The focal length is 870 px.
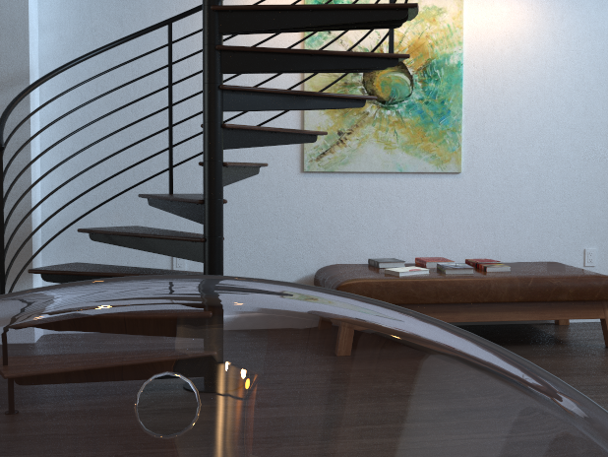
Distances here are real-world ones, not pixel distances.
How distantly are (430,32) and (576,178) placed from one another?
4.80ft

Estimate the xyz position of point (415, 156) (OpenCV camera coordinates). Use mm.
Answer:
(763, -494, 5923)

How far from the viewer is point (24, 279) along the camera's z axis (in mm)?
5405

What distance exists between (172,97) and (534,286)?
242 centimetres

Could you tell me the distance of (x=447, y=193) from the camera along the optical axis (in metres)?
5.98

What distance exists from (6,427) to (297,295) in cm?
19

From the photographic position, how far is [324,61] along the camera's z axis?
438 cm

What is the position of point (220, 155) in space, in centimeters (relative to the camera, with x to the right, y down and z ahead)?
(-40, -36, 429)

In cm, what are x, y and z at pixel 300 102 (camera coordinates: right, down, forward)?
(-2, -66, 457)

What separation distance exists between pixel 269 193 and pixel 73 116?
1338 mm

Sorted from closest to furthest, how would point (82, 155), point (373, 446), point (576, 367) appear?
1. point (373, 446)
2. point (576, 367)
3. point (82, 155)

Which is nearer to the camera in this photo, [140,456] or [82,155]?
[140,456]

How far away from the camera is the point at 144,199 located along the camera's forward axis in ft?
18.9

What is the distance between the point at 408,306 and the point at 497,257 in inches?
48.0

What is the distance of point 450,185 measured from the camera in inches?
235

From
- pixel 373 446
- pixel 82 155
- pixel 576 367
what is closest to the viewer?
pixel 373 446

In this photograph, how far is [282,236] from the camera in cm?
587

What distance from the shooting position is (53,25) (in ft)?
18.4

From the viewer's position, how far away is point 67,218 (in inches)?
224

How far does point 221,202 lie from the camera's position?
14.1ft

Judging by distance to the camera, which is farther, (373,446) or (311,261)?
(311,261)

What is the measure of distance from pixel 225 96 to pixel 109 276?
108cm
